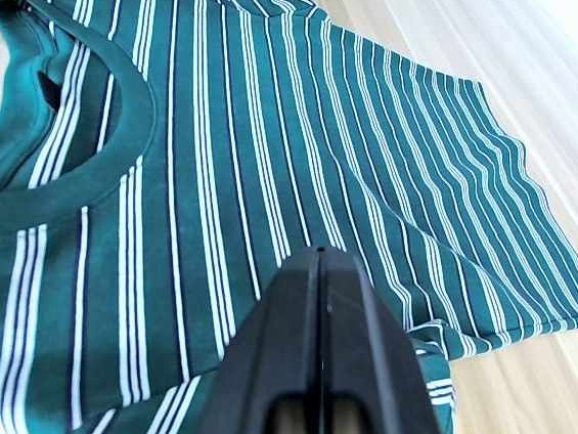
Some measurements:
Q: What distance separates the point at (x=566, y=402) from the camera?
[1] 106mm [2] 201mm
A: [2]
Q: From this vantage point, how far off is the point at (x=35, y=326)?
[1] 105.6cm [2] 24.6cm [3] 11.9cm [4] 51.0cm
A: [3]
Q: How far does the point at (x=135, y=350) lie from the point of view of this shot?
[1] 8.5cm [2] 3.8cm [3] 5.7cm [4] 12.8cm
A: [4]
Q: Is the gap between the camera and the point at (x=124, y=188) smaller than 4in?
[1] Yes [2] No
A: [2]
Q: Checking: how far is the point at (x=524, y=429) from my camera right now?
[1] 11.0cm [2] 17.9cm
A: [2]
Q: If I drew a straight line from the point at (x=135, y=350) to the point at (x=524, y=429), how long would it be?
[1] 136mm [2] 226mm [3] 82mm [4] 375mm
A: [2]
